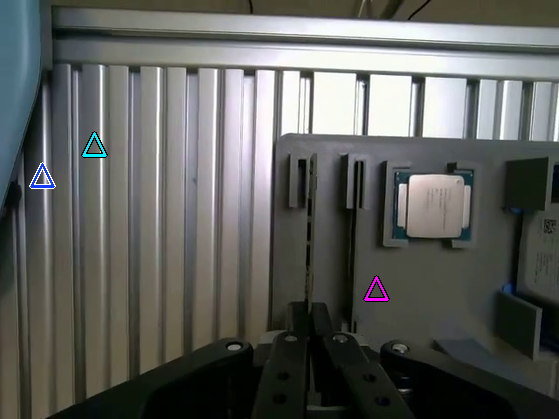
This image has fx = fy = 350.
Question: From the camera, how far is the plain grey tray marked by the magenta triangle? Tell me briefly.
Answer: Somewhere near 242 mm.

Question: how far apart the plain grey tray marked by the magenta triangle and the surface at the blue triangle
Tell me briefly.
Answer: Just about 250 mm.

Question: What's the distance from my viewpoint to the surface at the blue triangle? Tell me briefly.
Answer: It's roughly 241 mm from the lens.

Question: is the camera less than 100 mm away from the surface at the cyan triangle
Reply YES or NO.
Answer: NO.

